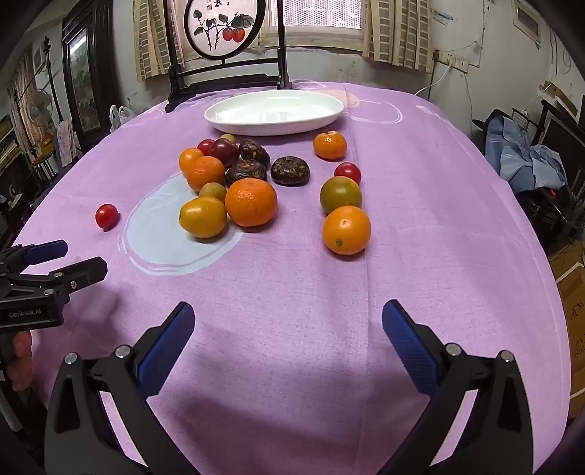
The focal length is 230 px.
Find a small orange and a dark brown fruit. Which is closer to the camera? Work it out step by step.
Small orange: pixel (251, 200), depth: about 17.5 cm
Dark brown fruit: pixel (287, 170), depth: about 22.6 cm
Comparison: 17.5 < 22.6
Closer to the camera: small orange
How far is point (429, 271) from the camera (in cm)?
15.2
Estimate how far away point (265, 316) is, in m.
0.14
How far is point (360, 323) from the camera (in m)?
0.14
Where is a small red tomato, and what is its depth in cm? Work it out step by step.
Location: (348, 170)
Endpoints: (336, 167), (361, 176)
Span in the image = sqrt((361 - 336)^2 + (176 - 167)^2) = 27 px
Actual span: about 2.7 cm
Distance from the camera = focal length * actual span / span in the image = 230 * 2.7 / 27 = 23.0 cm
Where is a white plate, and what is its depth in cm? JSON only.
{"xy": [285, 111], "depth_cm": 40.3}
